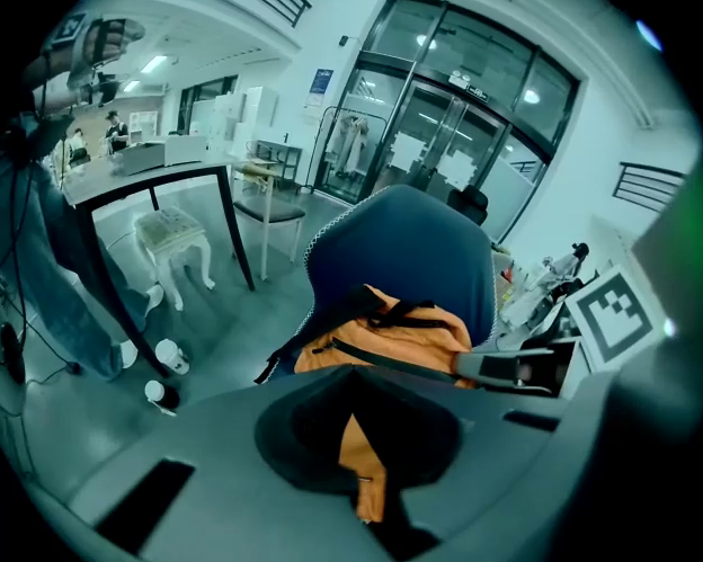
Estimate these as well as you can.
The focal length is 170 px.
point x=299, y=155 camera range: 2.47 m
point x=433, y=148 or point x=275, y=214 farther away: point x=433, y=148
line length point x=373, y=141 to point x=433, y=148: 0.94 m
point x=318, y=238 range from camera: 0.30 m
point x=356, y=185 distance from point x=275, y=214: 2.33 m
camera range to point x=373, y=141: 2.24 m
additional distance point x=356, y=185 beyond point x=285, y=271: 1.57 m
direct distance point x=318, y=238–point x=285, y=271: 1.00 m
